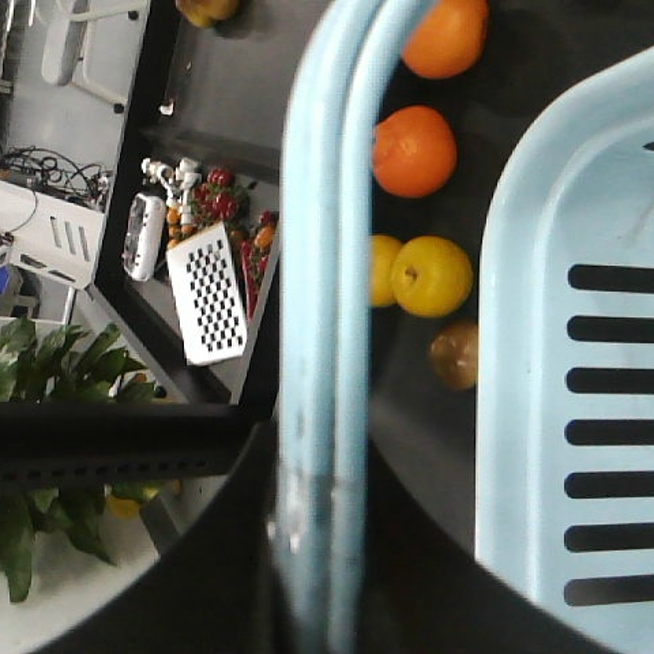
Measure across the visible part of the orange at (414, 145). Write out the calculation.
Real span ≈ 9.3 cm
Edges: (414, 105), (414, 196)
Apparent span = 196 − 105 = 91 px
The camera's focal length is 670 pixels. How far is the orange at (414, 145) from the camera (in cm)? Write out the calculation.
Distance = focal length × real span / apparent span = 670 × 9.3 / 91 = 68.5 cm
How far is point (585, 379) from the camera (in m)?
0.221
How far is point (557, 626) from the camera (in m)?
0.066
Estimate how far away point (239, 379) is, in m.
0.926
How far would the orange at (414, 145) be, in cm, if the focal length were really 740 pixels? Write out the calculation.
Distance = focal length × real span / apparent span = 740 × 9.3 / 91 = 75.6 cm
